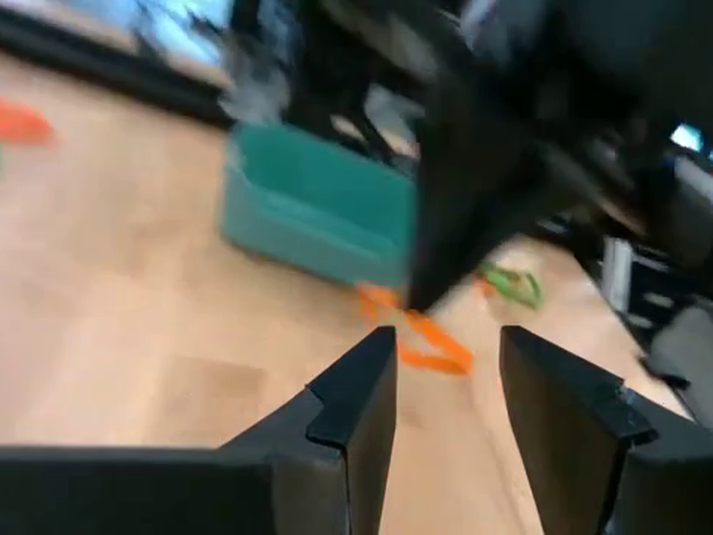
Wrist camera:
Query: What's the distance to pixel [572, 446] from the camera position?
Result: In this image, the depth of pixel [572, 446] is roughly 6.9cm.
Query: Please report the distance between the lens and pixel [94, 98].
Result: Pixel [94, 98] is at a depth of 43.2cm.
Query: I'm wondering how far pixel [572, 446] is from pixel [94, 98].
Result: As the crow flies, pixel [94, 98] to pixel [572, 446] is 47.5cm.
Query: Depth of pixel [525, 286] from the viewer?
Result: The depth of pixel [525, 286] is 45.8cm.
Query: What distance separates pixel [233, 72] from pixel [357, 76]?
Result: Pixel [233, 72] and pixel [357, 76] are 18.9cm apart.
